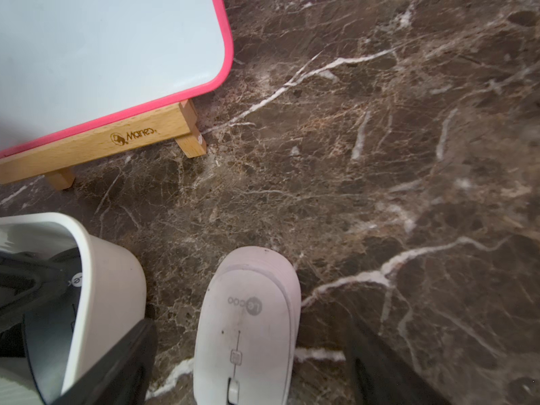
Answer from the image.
Q: From fingertips to the large white mouse, what's the distance? Measure in m. Just the number.
A: 0.03
